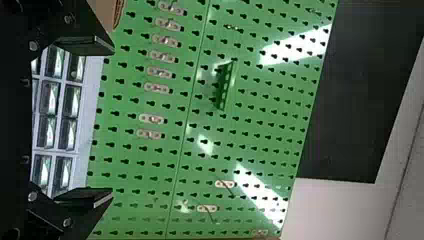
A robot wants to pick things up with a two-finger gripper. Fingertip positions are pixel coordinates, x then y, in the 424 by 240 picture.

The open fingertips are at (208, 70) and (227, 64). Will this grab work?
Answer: No

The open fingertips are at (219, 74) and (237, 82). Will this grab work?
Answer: Yes

